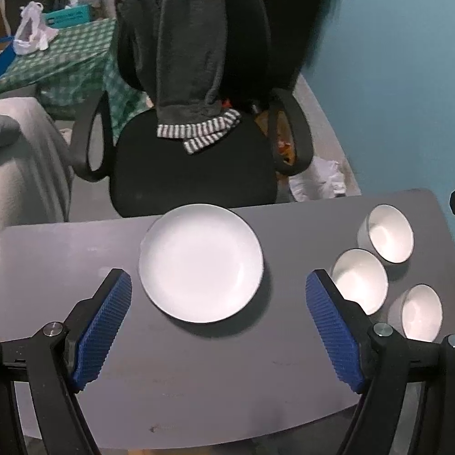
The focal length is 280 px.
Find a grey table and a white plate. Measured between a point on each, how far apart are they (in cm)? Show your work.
Grey table: pixel (182, 368), depth ≈ 34.6 cm
White plate: pixel (201, 262), depth ≈ 41.6 cm
Offset in the image plane ≈ 14.9 cm
Depth offset = 41.6 − 34.6 = 7.0 cm
Distance = √(offset in the image plane² + depth offset²) = √(14.9² + 7.0²) = 16.5 cm
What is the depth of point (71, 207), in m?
1.176
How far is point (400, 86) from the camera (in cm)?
59.3
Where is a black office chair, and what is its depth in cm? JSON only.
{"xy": [188, 177], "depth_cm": 75.6}
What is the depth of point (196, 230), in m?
0.428
